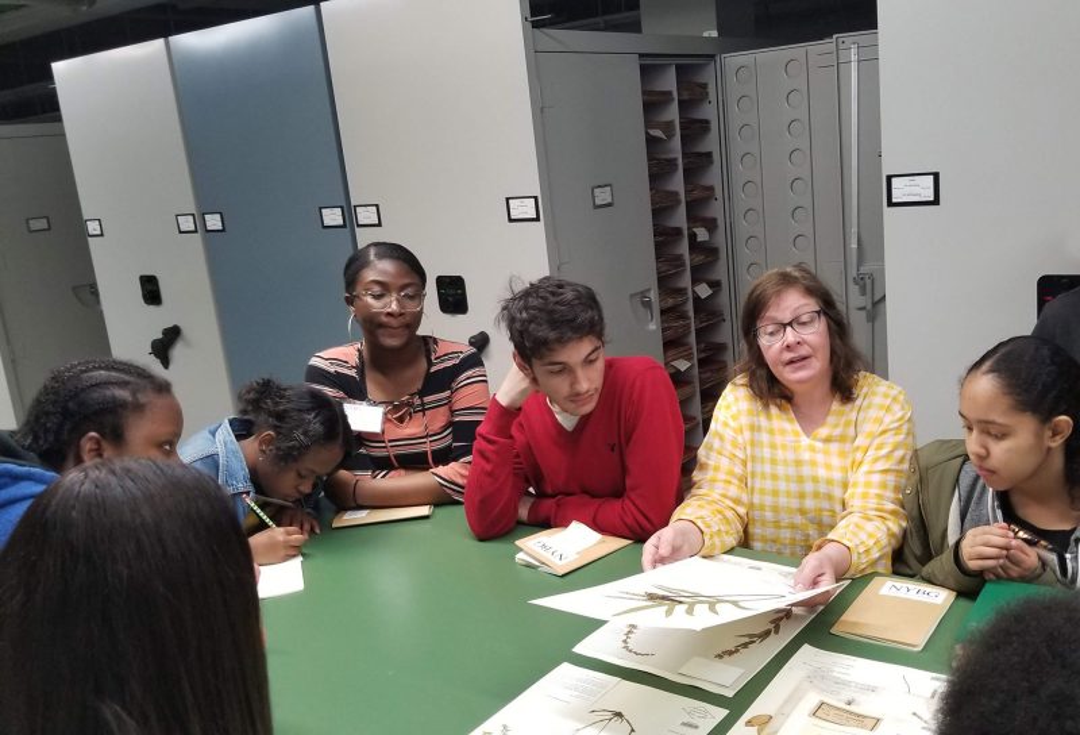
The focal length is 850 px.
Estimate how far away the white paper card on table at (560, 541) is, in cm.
169.2
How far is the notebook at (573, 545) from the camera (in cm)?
167.5
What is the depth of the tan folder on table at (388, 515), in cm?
196.8
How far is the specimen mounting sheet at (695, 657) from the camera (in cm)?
128.0
